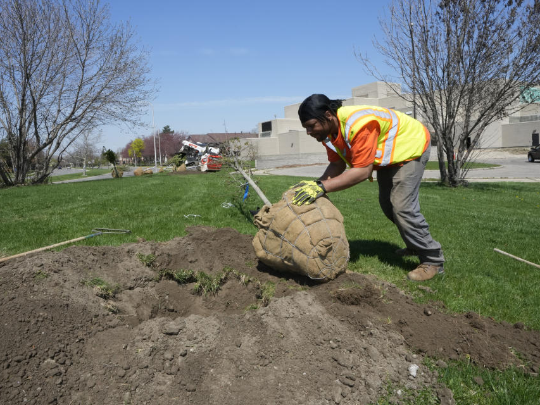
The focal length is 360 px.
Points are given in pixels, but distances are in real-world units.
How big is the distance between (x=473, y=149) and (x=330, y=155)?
11478mm

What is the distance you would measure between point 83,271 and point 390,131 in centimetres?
323

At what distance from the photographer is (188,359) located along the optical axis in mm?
2384

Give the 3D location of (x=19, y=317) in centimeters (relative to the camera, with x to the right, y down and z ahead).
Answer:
(-174, 80, 254)

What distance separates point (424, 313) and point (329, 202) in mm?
1305

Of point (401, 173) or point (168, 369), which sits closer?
point (168, 369)

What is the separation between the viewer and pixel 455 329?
8.74 ft

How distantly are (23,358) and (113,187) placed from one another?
11.7 m

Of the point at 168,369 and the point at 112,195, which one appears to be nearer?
the point at 168,369

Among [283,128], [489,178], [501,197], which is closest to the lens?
[501,197]

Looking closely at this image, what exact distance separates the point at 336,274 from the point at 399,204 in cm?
98

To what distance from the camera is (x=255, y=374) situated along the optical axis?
2269 mm

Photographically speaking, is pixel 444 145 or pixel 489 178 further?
pixel 489 178

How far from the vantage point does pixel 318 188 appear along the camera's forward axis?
133 inches

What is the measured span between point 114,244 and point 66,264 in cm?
135

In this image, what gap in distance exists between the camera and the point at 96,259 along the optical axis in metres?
3.81

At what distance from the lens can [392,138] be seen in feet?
11.6

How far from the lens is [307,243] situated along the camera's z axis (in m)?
3.25

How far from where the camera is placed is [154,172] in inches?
1154

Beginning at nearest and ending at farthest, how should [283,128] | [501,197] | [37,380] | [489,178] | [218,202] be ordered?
[37,380], [218,202], [501,197], [489,178], [283,128]

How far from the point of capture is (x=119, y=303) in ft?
10.4

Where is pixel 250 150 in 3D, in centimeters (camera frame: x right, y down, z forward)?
(-38, -101, 696)

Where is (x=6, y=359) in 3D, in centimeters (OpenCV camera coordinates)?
(-162, 96, 225)
